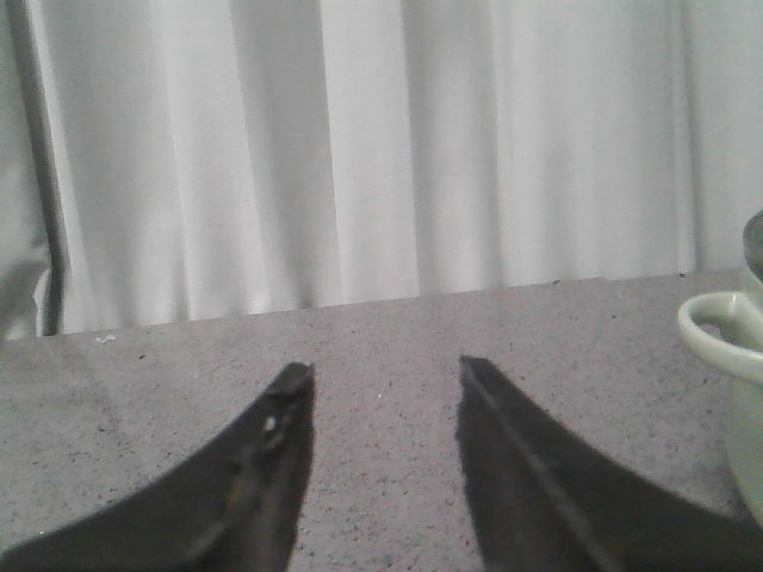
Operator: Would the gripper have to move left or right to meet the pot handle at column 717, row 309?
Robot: Right
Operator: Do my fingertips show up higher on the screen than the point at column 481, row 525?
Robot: Yes
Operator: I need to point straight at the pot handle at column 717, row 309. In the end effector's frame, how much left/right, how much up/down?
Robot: Right: 15.6 centimetres, down: 4.3 centimetres
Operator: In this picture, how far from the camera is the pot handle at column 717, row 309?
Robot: 27.1 centimetres
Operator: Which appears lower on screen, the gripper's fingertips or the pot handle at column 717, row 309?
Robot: The gripper's fingertips
